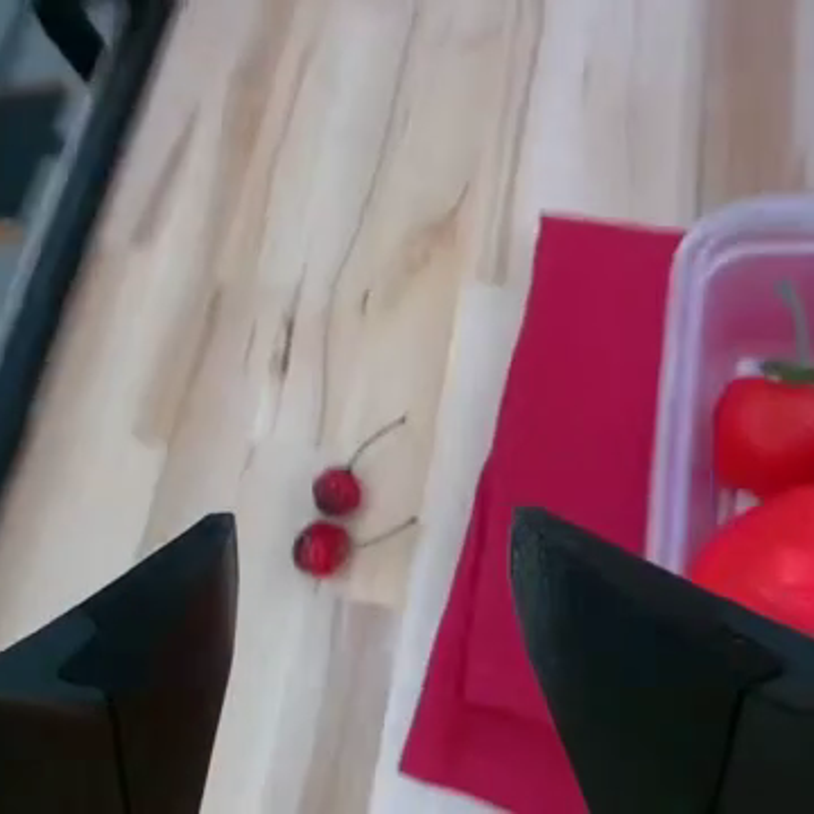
The stem at pixel (401, 419) lies roughly nine inches from the fingertips.
